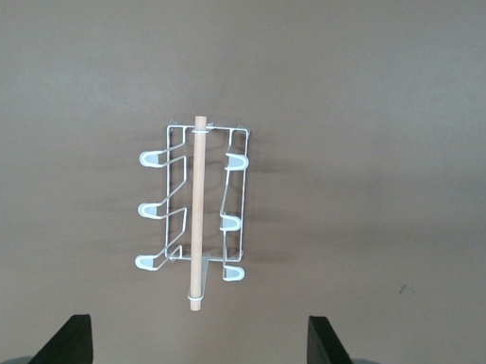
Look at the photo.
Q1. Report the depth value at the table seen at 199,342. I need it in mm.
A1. 669 millimetres.

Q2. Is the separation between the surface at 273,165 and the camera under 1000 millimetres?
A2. Yep.

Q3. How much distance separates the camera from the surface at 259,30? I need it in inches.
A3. 23.2 inches.

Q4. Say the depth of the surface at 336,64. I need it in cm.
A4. 60.2 centimetres.

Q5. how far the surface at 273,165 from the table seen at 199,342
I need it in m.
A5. 0.359 metres.

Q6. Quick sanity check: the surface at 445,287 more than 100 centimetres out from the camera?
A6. Nope.

